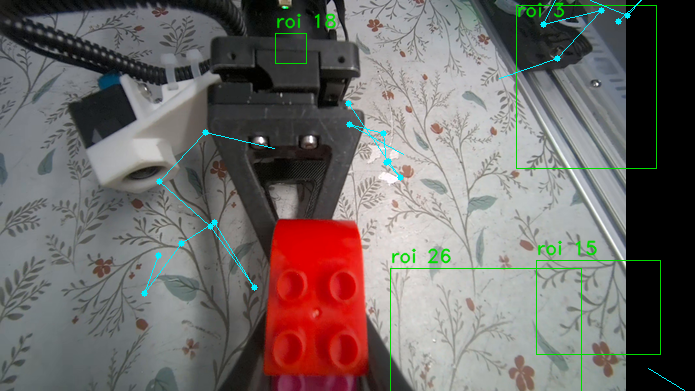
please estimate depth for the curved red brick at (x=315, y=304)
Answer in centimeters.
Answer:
6.9 cm
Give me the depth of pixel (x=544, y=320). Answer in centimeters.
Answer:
15.9 cm
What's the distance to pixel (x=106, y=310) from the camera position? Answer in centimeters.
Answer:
15.1 cm
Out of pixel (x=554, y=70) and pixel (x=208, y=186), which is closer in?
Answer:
pixel (x=208, y=186)
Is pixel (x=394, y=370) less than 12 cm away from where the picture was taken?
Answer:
yes
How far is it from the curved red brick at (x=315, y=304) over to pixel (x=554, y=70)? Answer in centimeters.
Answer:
36.3 cm
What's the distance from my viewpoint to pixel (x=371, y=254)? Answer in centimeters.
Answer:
17.0 cm
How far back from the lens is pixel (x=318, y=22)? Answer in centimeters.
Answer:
12.6 cm
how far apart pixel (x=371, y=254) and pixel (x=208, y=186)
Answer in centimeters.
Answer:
14.3 cm
